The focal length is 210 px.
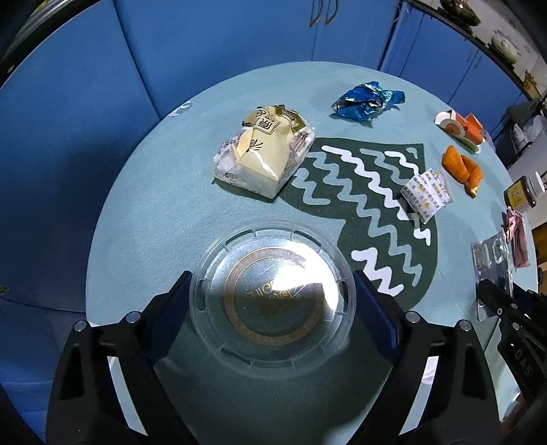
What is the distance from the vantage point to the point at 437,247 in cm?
12.4

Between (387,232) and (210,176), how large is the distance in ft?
0.43

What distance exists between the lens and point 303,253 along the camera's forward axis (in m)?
0.12

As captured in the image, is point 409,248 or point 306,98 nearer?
point 409,248

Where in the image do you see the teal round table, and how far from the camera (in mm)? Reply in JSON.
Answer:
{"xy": [154, 205], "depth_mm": 136}

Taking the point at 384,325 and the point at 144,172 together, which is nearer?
the point at 384,325

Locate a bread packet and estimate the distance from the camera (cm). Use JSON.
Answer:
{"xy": [263, 151], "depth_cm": 11.7}

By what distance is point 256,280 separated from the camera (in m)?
0.12

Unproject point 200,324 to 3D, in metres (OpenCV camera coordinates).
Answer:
(-0.040, 0.058, 0.103)

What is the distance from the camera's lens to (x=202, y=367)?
0.10 metres

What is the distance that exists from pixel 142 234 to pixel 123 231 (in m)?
0.02

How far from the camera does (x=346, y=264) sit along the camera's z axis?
0.11 metres

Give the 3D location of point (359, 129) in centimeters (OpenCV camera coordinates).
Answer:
(7.8, -8.1, 16.7)

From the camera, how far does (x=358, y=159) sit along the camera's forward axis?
0.501ft

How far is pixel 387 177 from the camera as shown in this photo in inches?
5.77

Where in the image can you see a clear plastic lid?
[274, 298]

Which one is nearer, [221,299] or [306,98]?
[221,299]

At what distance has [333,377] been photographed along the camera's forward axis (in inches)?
3.70

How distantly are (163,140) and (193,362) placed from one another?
17.8 cm

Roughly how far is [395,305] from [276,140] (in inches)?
4.35
